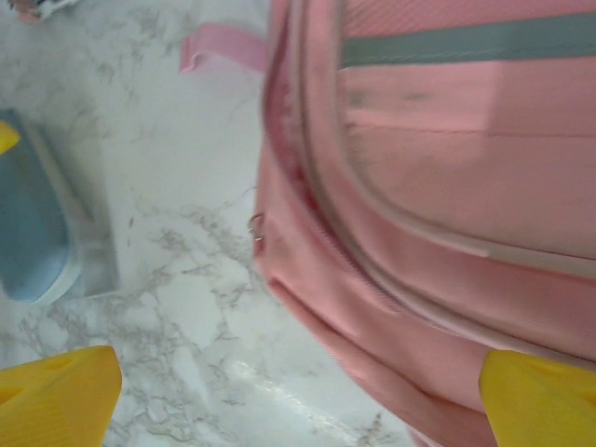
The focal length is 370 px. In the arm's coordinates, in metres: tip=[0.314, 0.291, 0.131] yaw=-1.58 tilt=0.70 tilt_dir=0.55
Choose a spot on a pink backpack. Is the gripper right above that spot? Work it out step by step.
Pink backpack: at (438, 186)
Going straight down, the gripper lands at: (350, 342)
Offset right in the image ≈ 0.034 m
Offset up in the image ≈ 0.050 m
Image right, in the arm's axes = (cos(yaw), sin(yaw)) = (cos(-1.58), sin(-1.58)) = (-0.009, -1.000)
Image up, in the arm's axes = (-sin(yaw), cos(yaw)) = (1.000, -0.009)
Move = offset right × image right + offset up × image up = 0.034 × (-0.009, -1.000) + 0.050 × (1.000, -0.009) = (0.050, -0.034) m
Target = tip + move = (0.314, 0.291) + (0.050, -0.034) = (0.364, 0.257) m
Length of the move = √(0.050² + (-0.034)²) = 0.060 m
Lined up (within 0.02 m)? 0.060 ≥ 0.02, so no
